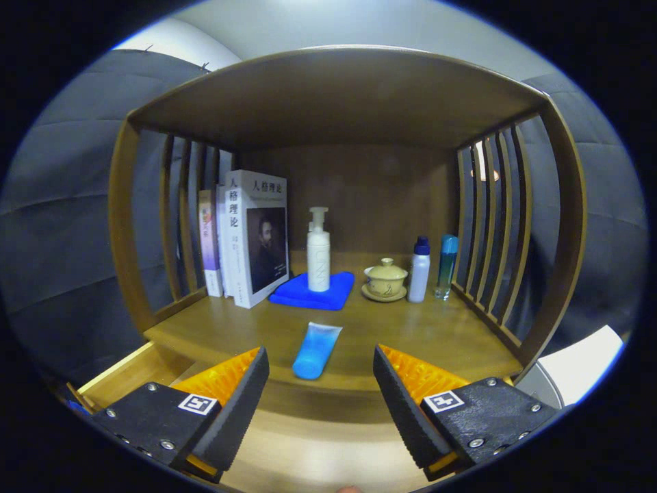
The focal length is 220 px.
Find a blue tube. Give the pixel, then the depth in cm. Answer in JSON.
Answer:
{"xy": [316, 350], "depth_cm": 21.8}

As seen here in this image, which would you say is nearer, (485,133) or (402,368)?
(402,368)

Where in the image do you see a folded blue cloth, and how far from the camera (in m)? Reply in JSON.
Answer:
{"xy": [310, 298], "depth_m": 0.386}

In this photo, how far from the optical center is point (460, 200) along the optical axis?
415 millimetres

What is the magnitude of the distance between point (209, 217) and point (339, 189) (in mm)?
285

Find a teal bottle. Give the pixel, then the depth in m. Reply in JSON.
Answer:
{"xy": [447, 266], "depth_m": 0.398}

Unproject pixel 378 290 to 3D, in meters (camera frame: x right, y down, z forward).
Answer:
(0.090, 0.091, 0.392)

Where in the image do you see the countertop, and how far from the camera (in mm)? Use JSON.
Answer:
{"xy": [421, 335], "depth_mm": 279}

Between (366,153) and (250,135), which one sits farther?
(366,153)

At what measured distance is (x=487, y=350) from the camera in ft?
0.70

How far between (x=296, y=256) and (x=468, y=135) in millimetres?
484

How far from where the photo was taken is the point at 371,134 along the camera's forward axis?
0.39 m

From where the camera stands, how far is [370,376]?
0.20 metres

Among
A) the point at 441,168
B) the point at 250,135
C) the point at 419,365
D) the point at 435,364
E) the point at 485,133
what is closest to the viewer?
the point at 419,365

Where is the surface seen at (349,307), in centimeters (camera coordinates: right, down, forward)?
(3.8, 12.4, 38.3)

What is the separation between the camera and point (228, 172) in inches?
13.17

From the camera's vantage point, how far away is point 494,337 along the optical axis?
23.9cm

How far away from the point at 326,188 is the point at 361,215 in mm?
107

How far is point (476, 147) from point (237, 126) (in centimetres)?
43.7

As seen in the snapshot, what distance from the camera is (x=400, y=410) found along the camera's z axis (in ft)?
0.24

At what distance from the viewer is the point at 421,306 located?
1.238ft
